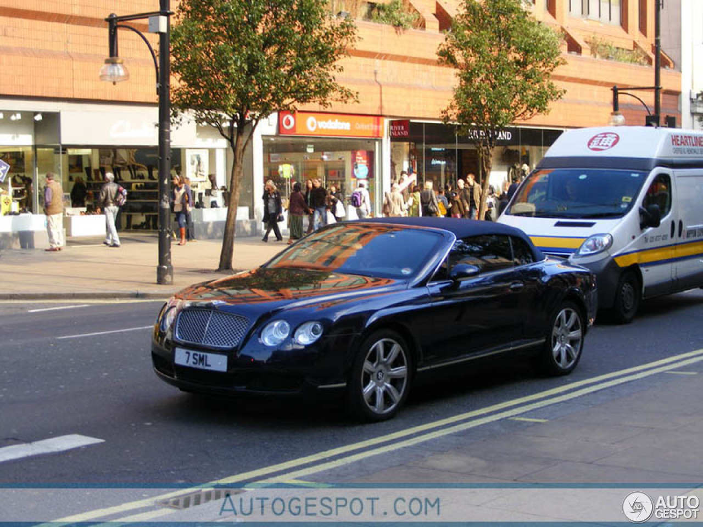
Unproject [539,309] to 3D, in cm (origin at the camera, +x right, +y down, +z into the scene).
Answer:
(170, 42, 905)

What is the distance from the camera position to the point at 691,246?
1423cm

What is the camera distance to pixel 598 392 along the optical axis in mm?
8641

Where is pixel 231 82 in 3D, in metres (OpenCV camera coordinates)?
(-2.24, -3.38, 18.58)

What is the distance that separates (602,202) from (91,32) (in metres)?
17.1

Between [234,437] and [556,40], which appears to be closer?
[234,437]

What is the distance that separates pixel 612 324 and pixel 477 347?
5229mm

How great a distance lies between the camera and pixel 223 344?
23.4 feet

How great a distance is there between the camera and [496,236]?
905 cm

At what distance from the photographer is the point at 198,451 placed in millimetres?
6652

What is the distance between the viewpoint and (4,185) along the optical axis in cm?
2506

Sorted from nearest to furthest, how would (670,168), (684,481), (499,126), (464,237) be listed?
(684,481) → (464,237) → (670,168) → (499,126)

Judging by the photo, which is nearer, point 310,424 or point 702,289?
point 310,424

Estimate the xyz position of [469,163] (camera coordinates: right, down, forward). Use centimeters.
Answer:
(457, -387, 3866)

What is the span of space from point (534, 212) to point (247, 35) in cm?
743

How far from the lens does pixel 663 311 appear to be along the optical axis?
47.2 ft

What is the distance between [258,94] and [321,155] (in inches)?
553

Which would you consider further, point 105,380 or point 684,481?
point 105,380

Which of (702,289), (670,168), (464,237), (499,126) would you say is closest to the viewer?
(464,237)

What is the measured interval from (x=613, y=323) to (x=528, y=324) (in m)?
4.47

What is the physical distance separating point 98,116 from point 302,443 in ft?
68.7

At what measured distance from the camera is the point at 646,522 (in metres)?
5.08

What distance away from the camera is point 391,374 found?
754 cm
